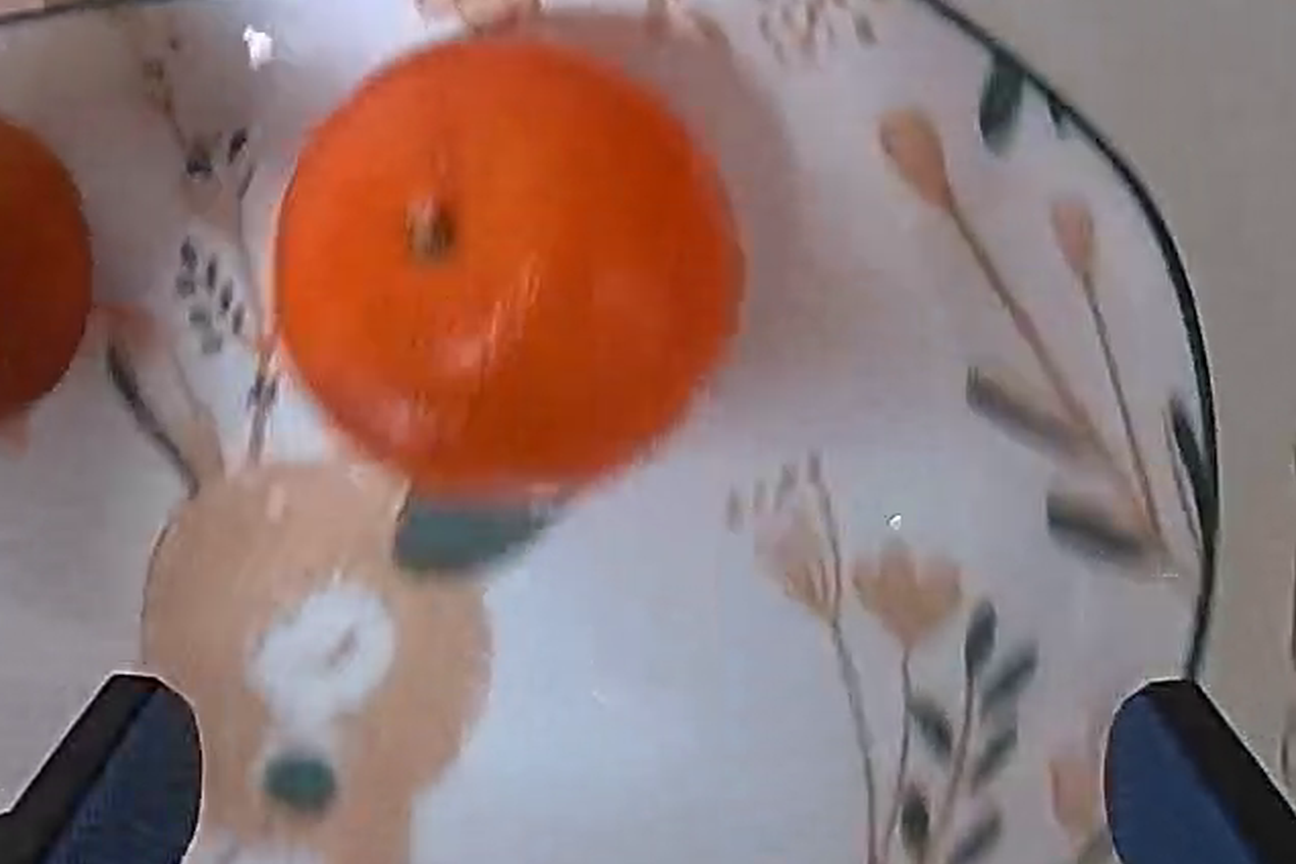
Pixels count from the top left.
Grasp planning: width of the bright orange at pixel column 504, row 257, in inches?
2.3 in
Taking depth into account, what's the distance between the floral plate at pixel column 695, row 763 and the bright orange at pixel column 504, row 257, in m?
0.084 m
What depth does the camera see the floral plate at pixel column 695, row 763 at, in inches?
7.1 in
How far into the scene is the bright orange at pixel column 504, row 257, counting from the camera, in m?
0.146 m
